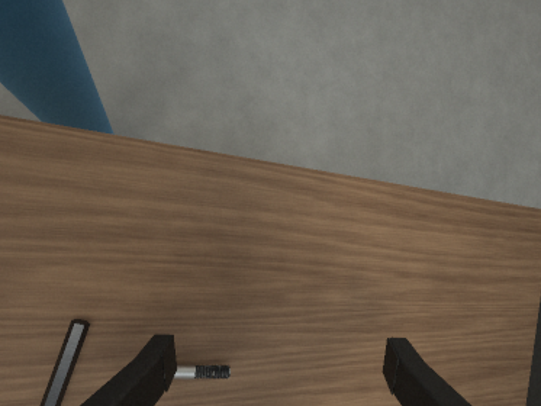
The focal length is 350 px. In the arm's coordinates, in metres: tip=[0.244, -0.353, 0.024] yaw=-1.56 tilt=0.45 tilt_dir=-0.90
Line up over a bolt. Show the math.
Bolt: at (202, 371)
Where the gripper would land: (244, 318)
Offset right in the picture ≈ -0.027 m
Offset up in the picture ≈ -0.027 m
Picture right, in the arm's axes = (cos(yaw), sin(yaw)) = (cos(-1.56), sin(-1.56)) = (0.011, -1.000)
Picture up, in the arm's axes = (-sin(yaw), cos(yaw)) = (1.000, 0.011)
Move = offset right · picture right + offset up · picture up = -0.027 · (0.011, -1.000) + (-0.027) · (1.000, 0.011) = (-0.027, 0.027) m
Target = tip + move = (0.244, -0.353) + (-0.027, 0.027) = (0.217, -0.326) m
Distance to move = √((-0.027)² + 0.027²) = 0.038 m
Lined up before moving (within 0.02 m)? 0.038 ≥ 0.02, so no
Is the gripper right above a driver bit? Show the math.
Driver bit: at (58, 382)
Where the gripper would land: (244, 318)
Offset right in the picture ≈ -0.096 m
Offset up in the picture ≈ -0.022 m
Picture right, in the arm's axes = (cos(yaw), sin(yaw)) = (cos(-1.56), sin(-1.56)) = (0.011, -1.000)
Picture up, in the arm's axes = (-sin(yaw), cos(yaw)) = (1.000, 0.011)
Move = offset right · picture right + offset up · picture up = -0.096 · (0.011, -1.000) + (-0.022) · (1.000, 0.011) = (-0.023, 0.096) m
Target = tip + move = (0.244, -0.353) + (-0.023, 0.096) = (0.221, -0.257) m
Distance to move = √((-0.023)² + 0.096²) = 0.099 m
Lined up (within 0.02 m)? 0.099 ≥ 0.02, so no
